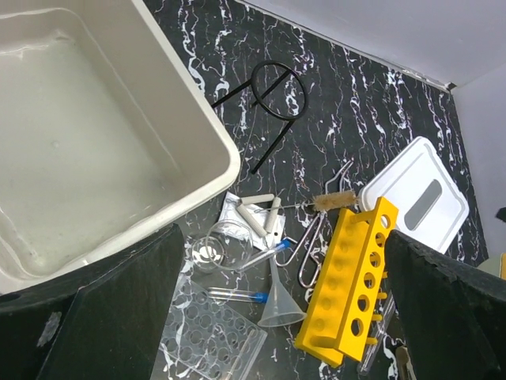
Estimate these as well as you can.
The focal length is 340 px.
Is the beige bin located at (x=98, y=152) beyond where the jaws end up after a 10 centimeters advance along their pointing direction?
yes
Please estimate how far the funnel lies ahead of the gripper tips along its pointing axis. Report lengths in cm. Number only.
8.3
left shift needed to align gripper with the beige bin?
yes
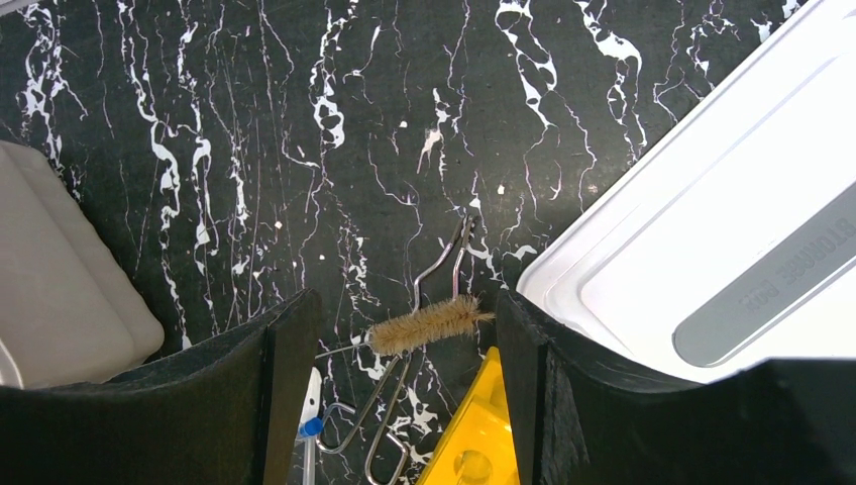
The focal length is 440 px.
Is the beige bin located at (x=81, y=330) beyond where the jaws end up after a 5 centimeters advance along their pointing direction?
yes
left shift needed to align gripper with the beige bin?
yes
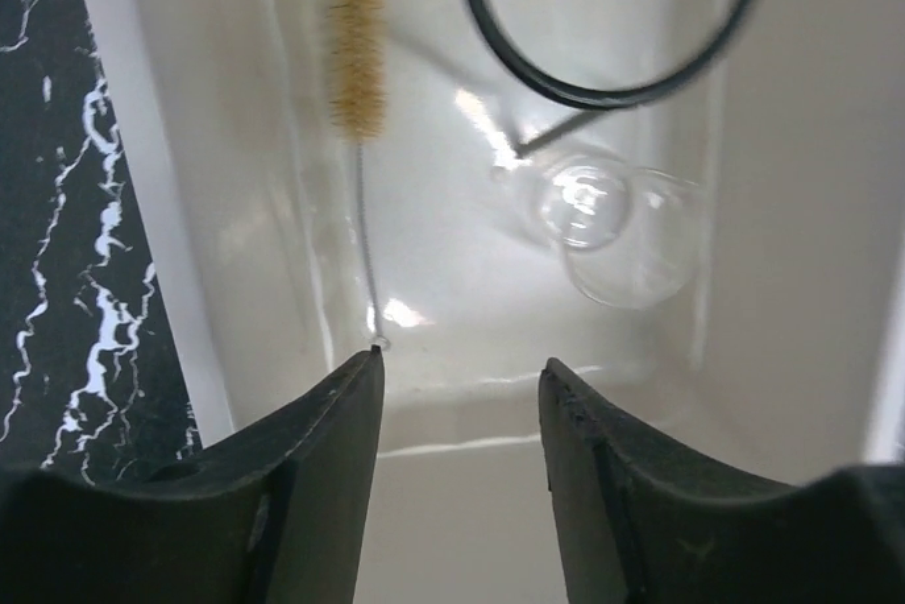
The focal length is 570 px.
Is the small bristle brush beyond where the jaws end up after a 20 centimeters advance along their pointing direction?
no
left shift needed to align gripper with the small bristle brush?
yes
